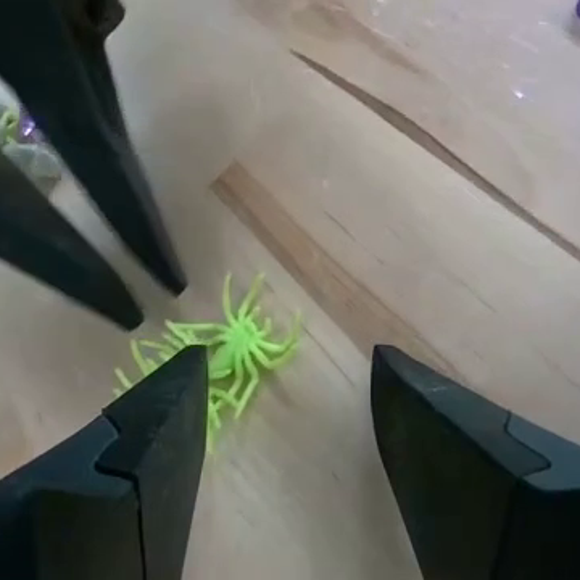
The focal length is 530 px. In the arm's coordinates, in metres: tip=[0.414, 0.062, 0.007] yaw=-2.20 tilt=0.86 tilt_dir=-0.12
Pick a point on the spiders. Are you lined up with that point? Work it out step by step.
Spiders: pixel (231, 342)
Spot straight below the gripper: (320, 383)
Gap right in the image ≈ -0.022 m
Gap up in the image ≈ 0.011 m
Image right, in the arm's axes = (cos(yaw), sin(yaw)) = (cos(-2.20), sin(-2.20)) = (-0.589, -0.808)
Image up, in the arm's axes = (-sin(yaw), cos(yaw)) = (0.808, -0.589)
Move = gap right × image right + gap up × image up = -0.022 × (-0.589, -0.808) + 0.011 × (0.808, -0.589) = (0.022, 0.011) m
New position = tip + move = (0.414, 0.062) + (0.022, 0.011) = (0.436, 0.073) m
Distance to move = √(0.022² + 0.011²) = 0.025 m
Lined up (within 0.02 m)? 0.025 ≥ 0.02, so no
